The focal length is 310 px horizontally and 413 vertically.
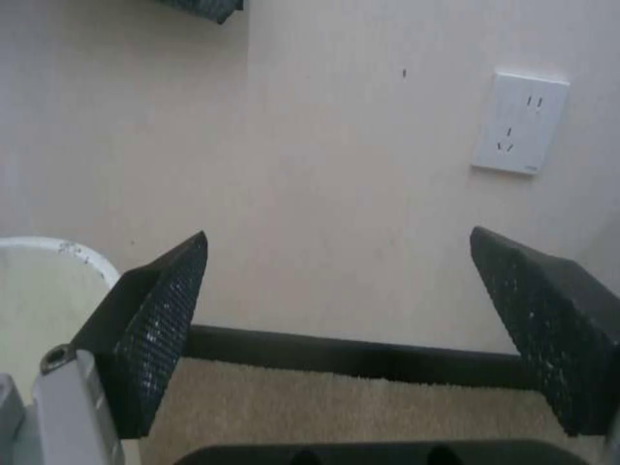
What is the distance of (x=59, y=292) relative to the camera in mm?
293

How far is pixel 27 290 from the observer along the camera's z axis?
0.289m

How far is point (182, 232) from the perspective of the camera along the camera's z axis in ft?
1.537

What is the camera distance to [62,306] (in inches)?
11.66

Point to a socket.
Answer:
(520, 123)

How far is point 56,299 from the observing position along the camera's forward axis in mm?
295

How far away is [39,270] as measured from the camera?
11.25 inches
